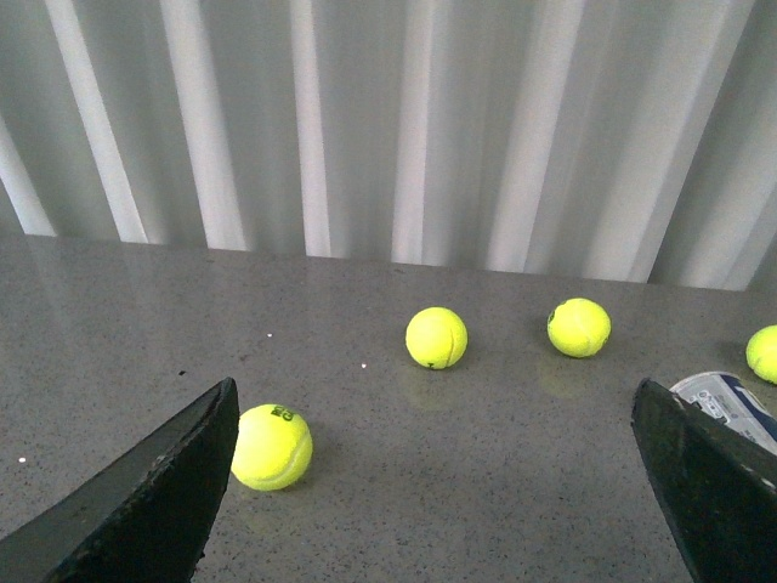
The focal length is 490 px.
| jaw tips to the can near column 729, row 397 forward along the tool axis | 22 centimeters. |
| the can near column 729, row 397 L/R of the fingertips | Right. |
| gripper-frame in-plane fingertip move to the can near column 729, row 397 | Right 27 centimeters, down 20 centimeters. |
